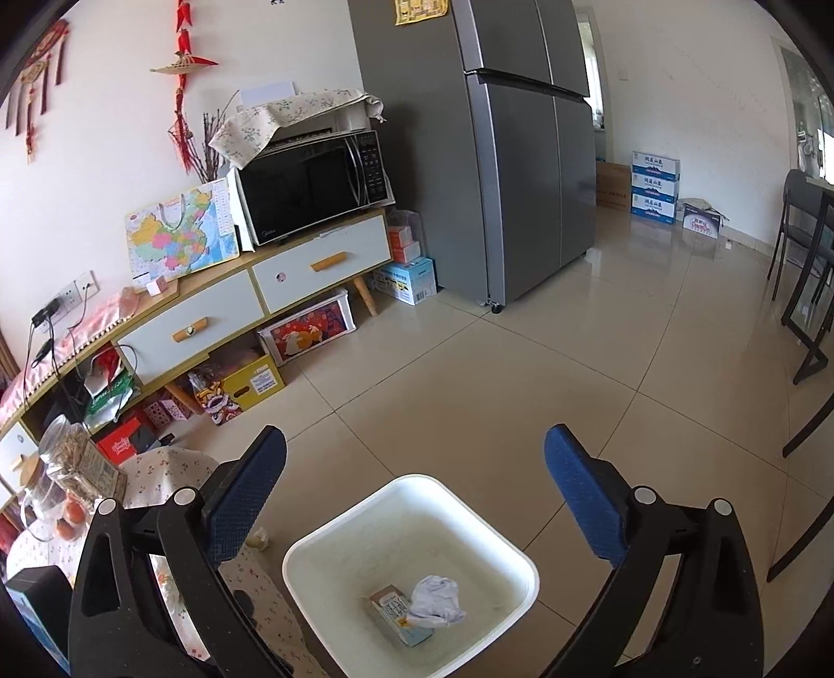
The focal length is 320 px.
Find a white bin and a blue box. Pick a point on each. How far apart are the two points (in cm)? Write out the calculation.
White bin: pixel (412, 530), depth ≈ 40.4 cm
Blue box: pixel (409, 283), depth ≈ 121.4 cm
Gap in the image plane ≈ 48.9 cm
Depth gap = 121.4 - 40.4 = 81.0 cm
Total distance = sqrt(gap in the image plane^2 + depth gap^2) = sqrt(48.9^2 + 81.0^2) = 94.6 cm
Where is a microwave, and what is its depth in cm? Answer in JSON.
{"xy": [299, 184], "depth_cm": 79.1}
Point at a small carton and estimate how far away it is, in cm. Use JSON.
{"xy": [395, 613], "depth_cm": 32.5}
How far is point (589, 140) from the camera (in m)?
1.117
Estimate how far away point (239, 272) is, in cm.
81.2
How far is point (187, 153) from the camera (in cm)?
71.2
